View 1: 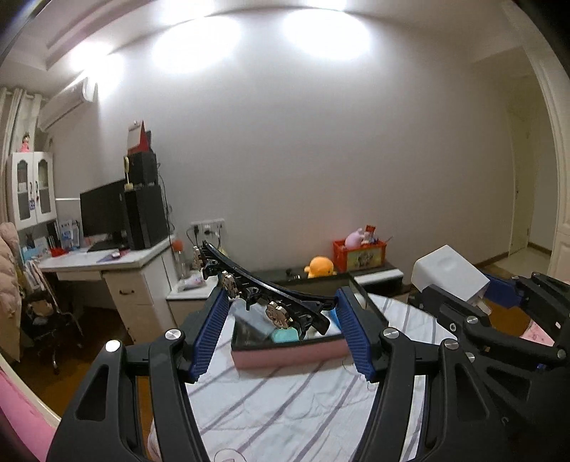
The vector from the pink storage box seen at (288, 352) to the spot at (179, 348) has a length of 302 mm.
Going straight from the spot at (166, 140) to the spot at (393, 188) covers 1689 mm.
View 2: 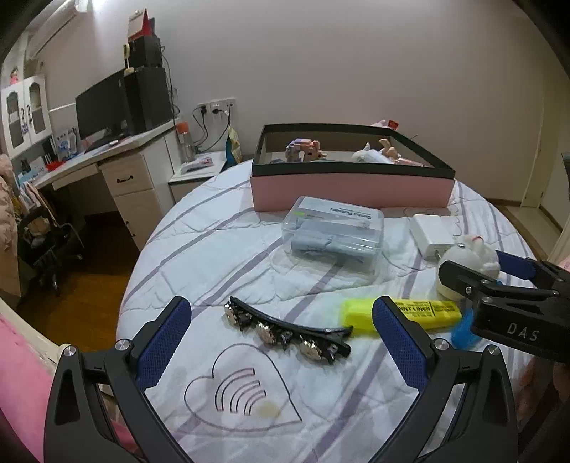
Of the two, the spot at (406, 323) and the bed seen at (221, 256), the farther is the bed seen at (221, 256).
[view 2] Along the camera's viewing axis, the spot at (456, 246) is 139 mm out.
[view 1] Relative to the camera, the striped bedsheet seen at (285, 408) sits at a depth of 242 mm.
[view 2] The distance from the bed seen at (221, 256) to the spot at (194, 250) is 31 mm.
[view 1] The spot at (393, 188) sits 1474 mm from the camera.
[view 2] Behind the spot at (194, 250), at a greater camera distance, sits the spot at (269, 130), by 199 mm.
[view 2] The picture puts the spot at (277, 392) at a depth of 105 mm.
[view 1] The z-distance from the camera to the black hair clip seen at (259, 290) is 111 mm.
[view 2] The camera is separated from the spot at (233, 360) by 122 mm.
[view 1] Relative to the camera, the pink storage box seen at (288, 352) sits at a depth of 325 mm.
